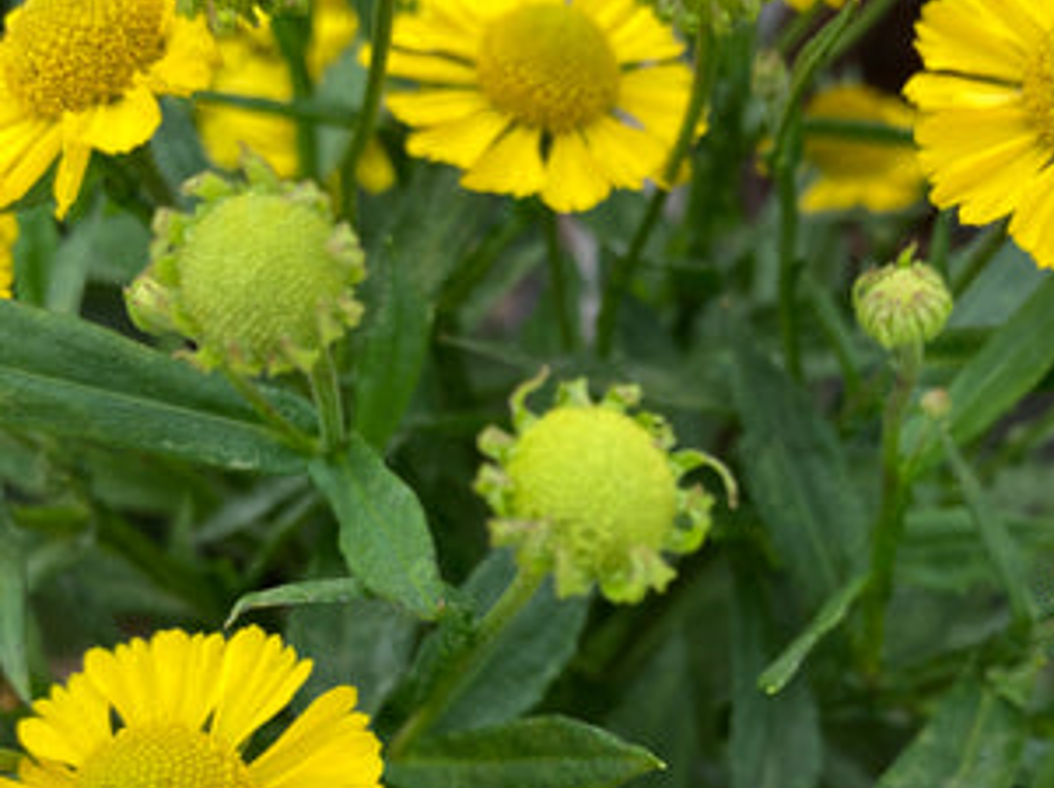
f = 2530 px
<question>Is the width of the flower disc florets @ x=593, y=492 above 4 centimetres? True or false?</question>
<answer>false</answer>
<question>Between the flower disc florets @ x=593, y=492 and the round green bud @ x=250, y=274, how far is it?</question>
<answer>3.7 centimetres</answer>
<question>Seen from the camera, which is farther off, the green stem @ x=660, y=190 or the round green bud @ x=250, y=274?</question>
<answer>the green stem</answer>
<question>How wide must the gripper open to fit around the round green bud @ x=250, y=274?</question>
<answer>2.2 centimetres</answer>
